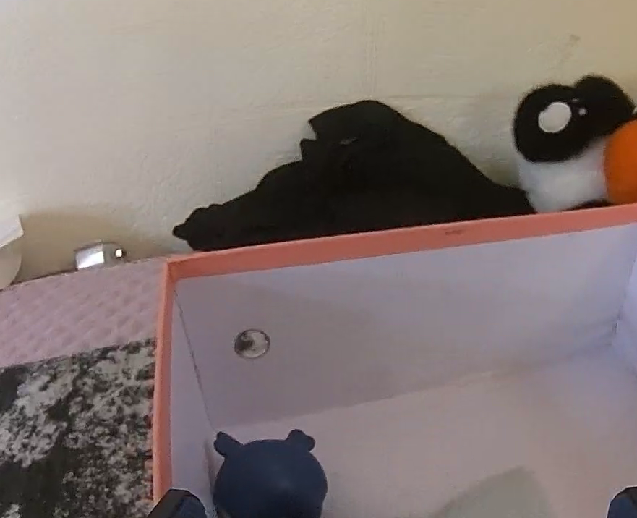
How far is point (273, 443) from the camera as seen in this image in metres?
0.252

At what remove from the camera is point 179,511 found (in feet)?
0.299

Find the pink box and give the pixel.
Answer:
(411, 236)

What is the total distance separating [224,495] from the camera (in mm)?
232

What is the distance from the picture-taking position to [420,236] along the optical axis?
10.46 inches

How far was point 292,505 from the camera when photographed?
22.2 centimetres

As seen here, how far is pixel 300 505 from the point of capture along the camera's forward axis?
22.3 cm
